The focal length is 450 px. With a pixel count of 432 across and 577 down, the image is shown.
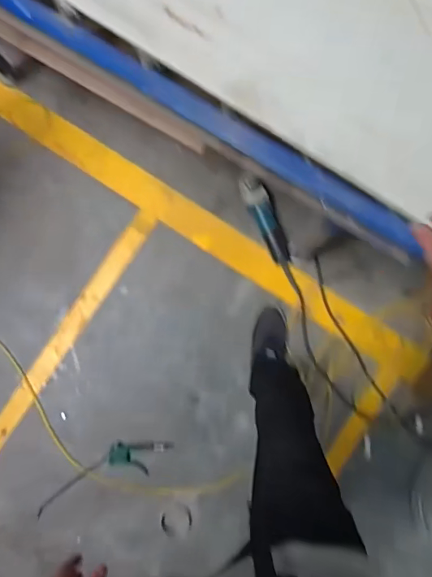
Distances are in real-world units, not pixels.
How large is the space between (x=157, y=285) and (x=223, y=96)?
654 millimetres

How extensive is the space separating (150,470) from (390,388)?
0.73 meters

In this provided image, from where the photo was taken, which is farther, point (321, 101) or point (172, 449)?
point (172, 449)

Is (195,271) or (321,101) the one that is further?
(195,271)

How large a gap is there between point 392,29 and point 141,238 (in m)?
0.83

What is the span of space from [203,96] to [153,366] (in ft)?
2.59

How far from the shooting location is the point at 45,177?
1.39 meters

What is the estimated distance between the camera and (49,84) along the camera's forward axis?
1.43m

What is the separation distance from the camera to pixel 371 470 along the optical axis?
129.2 centimetres

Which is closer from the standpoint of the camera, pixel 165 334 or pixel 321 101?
pixel 321 101

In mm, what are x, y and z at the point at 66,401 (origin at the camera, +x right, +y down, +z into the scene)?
(-440, 331, 1336)

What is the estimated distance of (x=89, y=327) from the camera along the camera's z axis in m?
1.36

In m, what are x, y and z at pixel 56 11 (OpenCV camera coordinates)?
(-0.287, -0.498, 0.818)

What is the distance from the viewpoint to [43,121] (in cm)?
142.5

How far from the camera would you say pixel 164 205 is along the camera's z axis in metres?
1.40

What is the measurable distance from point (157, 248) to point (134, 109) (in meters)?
0.38

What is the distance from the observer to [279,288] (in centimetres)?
133.6

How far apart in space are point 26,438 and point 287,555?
1.00 metres

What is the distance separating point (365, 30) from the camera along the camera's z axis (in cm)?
81.8

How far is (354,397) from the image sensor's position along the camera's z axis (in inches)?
51.66

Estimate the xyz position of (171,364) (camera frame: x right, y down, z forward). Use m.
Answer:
(-0.129, 0.222, 1.327)
